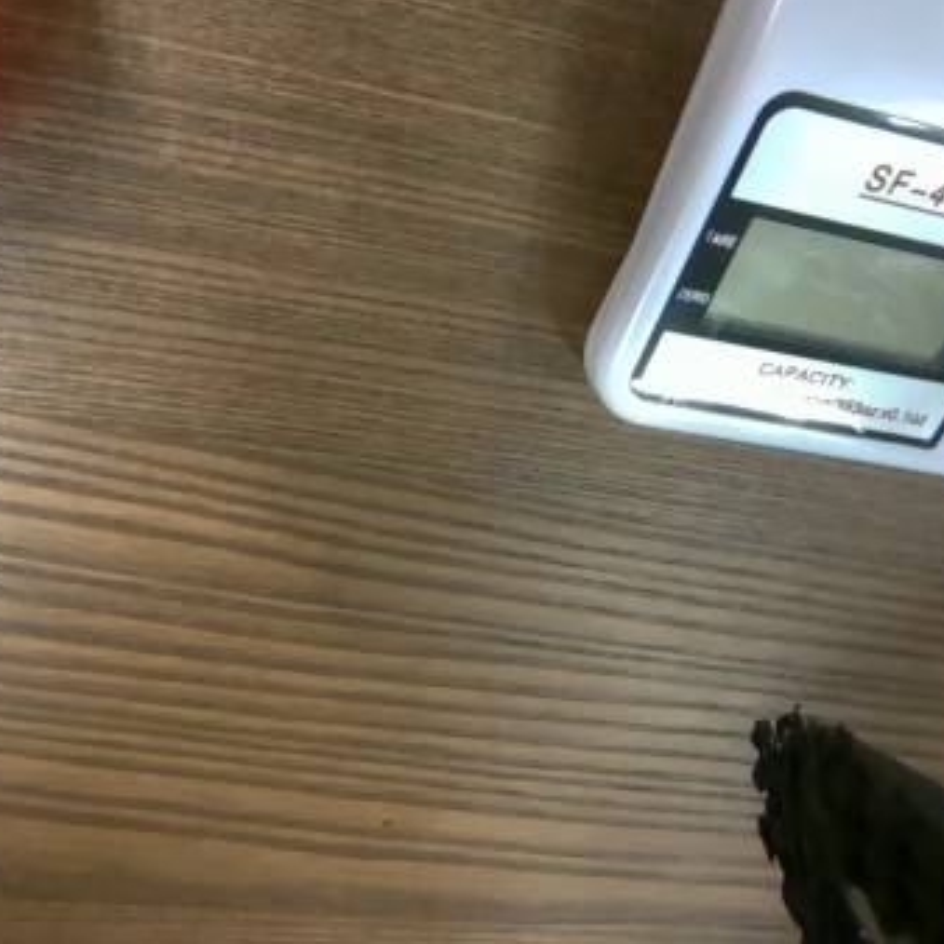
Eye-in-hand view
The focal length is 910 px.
The alignment correction needed for the white scale located at column 934, row 291 in the gripper's frame is 100 mm to the right and 27 mm up.
Measured from the camera, the white scale located at column 934, row 291 is 157 mm away.
